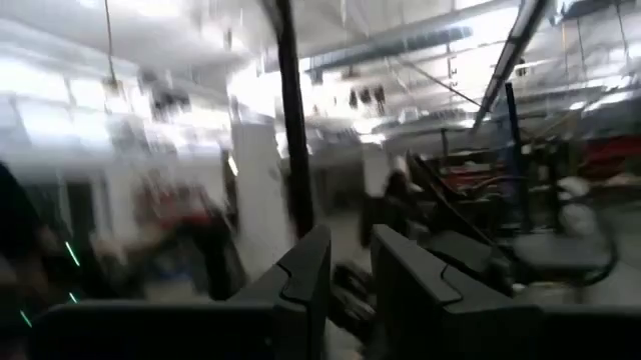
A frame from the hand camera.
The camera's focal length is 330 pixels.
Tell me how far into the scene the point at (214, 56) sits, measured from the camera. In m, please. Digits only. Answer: 3.87
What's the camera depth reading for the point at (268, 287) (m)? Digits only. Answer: 0.06
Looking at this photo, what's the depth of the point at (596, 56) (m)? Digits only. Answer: 3.97
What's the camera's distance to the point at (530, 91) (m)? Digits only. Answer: 4.67
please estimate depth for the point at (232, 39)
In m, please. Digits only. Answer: 3.62
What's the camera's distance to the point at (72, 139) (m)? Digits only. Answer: 3.34
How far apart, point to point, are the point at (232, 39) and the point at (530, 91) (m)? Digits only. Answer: 4.17
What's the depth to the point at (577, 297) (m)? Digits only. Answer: 1.21
